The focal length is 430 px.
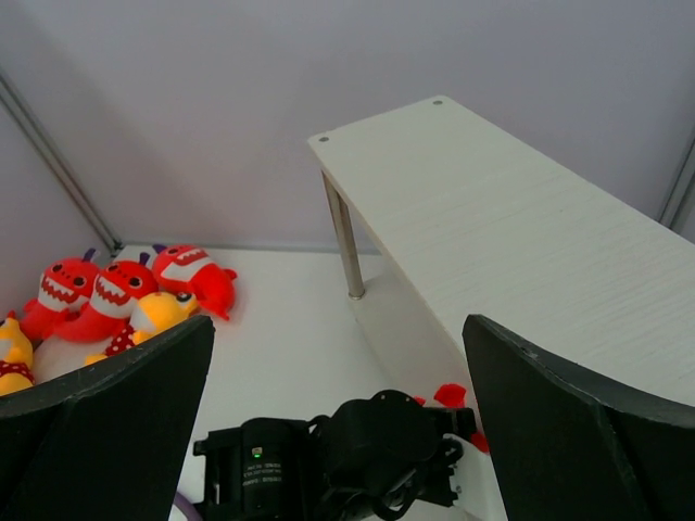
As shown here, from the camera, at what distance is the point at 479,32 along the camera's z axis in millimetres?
595

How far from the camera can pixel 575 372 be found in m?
0.09

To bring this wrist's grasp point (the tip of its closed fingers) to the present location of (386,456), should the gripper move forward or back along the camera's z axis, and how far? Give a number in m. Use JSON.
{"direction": "forward", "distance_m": 0.131}

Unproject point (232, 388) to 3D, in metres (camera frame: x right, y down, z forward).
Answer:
(-0.188, 0.204, 0.697)

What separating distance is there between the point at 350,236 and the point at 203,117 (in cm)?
38.5

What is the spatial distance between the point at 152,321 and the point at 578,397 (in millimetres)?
763

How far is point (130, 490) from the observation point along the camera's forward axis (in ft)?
0.30

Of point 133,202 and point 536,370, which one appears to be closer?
point 536,370

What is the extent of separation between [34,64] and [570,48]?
3.000 ft

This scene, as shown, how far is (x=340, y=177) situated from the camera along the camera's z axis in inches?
18.13

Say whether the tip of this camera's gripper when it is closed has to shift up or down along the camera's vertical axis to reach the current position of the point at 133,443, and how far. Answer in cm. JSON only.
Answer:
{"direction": "down", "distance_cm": 2.0}

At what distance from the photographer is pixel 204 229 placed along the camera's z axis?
0.99 meters

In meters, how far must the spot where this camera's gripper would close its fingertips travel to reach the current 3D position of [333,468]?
0.19

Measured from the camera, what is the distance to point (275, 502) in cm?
28.4

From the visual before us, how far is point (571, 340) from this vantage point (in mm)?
271

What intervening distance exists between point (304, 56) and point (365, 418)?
0.58 m

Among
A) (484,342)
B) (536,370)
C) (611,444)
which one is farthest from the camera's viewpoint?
(484,342)

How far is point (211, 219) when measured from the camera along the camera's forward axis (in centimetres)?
96.5

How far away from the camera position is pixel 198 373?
13.4 centimetres

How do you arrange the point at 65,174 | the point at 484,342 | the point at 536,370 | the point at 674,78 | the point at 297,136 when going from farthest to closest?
the point at 65,174 → the point at 297,136 → the point at 674,78 → the point at 484,342 → the point at 536,370

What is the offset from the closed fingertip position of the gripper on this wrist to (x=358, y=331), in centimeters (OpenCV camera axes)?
(2.4, 9.7, 59.2)

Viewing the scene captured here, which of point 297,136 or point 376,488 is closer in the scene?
point 376,488

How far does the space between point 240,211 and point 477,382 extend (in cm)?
85.2

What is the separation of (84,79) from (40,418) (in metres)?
0.92

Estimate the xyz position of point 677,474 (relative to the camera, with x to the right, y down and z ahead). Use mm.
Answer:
(44, 28, 56)

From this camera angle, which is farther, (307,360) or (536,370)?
(307,360)

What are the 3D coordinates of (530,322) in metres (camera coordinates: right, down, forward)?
(0.124, 0.040, 0.286)
